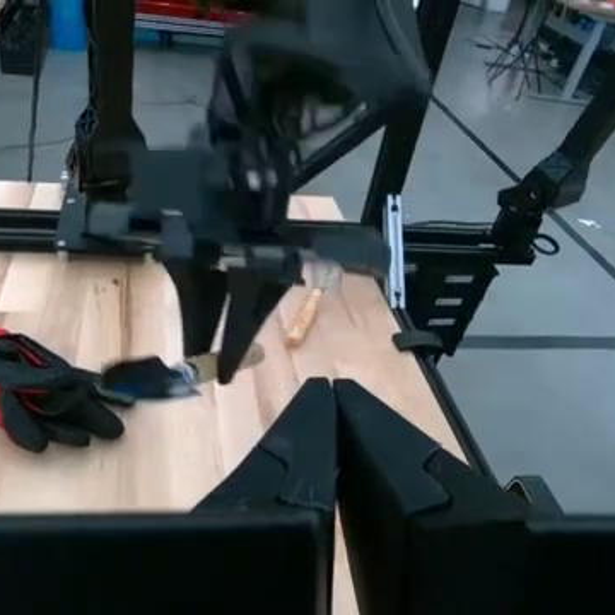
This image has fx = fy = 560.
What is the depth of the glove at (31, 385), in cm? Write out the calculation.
Real size ≈ 8.0 cm
Edge pixels: (7, 433), (50, 350)
Apparent size = sqrt((50 - 7)^2 + (433 - 350)^2) = 93 px
Depth = focal length * real size / apparent size = 560 * 8.0 / 93 = 48.2 cm
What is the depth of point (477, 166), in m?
3.476
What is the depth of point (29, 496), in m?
0.448
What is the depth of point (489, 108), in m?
4.499
